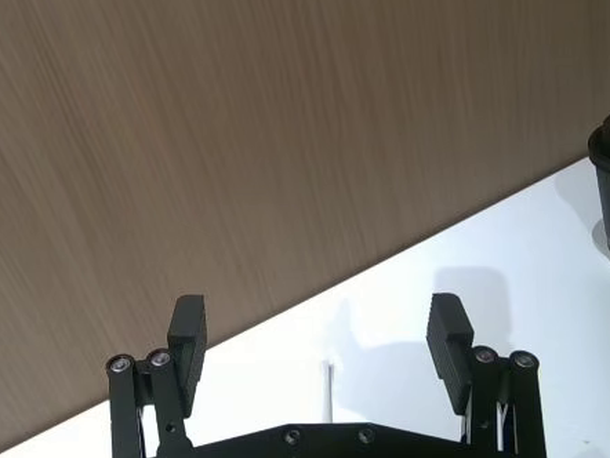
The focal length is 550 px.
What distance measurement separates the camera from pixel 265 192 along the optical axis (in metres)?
0.42

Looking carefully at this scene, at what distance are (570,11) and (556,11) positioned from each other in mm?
18

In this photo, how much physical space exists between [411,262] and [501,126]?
0.513ft

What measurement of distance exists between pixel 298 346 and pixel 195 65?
0.22 meters

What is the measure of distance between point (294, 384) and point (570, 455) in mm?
173

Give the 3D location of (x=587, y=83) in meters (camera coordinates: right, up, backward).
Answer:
(0.280, 0.145, -0.533)

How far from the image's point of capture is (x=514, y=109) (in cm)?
50.1

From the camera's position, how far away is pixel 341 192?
44.8 centimetres

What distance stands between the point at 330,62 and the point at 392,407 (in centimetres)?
24.6

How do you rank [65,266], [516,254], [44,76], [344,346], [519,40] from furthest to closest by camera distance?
1. [519,40]
2. [516,254]
3. [344,346]
4. [65,266]
5. [44,76]

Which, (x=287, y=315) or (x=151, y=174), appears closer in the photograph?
(x=151, y=174)

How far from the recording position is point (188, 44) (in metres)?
0.35

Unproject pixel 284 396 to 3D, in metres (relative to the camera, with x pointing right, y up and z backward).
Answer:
(-0.014, -0.113, -0.373)

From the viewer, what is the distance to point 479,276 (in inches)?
17.06

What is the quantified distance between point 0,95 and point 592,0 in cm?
50.6

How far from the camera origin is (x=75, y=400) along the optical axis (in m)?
0.41

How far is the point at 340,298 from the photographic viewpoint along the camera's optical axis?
45.3cm

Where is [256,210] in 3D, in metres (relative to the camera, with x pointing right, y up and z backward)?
(-0.038, 0.015, -0.418)

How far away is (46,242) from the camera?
14.09 inches

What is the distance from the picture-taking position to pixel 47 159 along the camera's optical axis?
34.1 centimetres

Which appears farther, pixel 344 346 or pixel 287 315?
pixel 287 315

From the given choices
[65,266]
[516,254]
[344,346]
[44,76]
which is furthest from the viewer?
[516,254]

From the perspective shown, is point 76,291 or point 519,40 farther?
point 519,40
